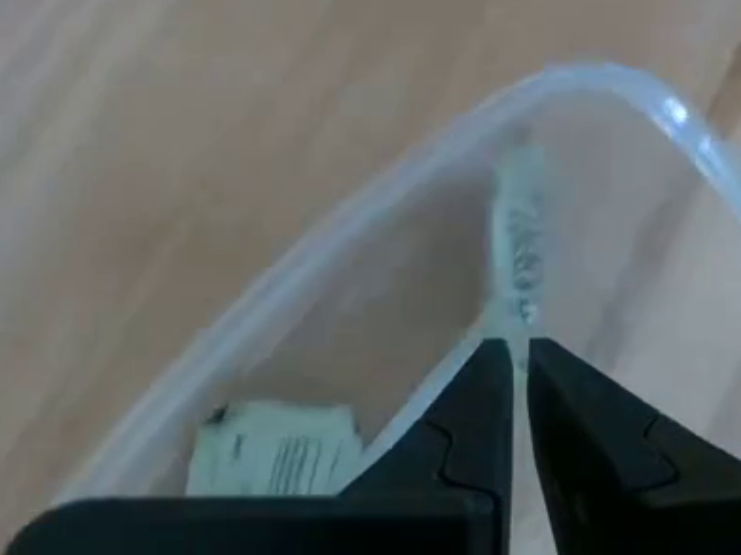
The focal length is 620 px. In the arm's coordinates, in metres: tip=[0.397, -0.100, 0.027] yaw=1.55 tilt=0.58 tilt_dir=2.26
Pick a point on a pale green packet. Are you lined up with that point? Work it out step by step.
Pale green packet: pixel (514, 245)
Where the gripper would land: (442, 338)
Gap right in the image ≈ 0.012 m
Gap up in the image ≈ 0.021 m
Image right, in the arm's axes = (cos(yaw), sin(yaw)) = (cos(1.55), sin(1.55)) = (0.021, 1.000)
Image up, in the arm's axes = (-sin(yaw), cos(yaw)) = (-1.000, 0.021)
Move = gap right · image right + gap up · image up = 0.012 · (0.021, 1.000) + 0.021 · (-1.000, 0.021) = (-0.021, 0.012) m
Goal = tip + move = (0.397, -0.100) + (-0.021, 0.012) = (0.376, -0.088) m
Length of the move = √((-0.021)² + 0.012²) = 0.024 m
Lined up (within 0.02 m)? 0.024 ≥ 0.02, so no
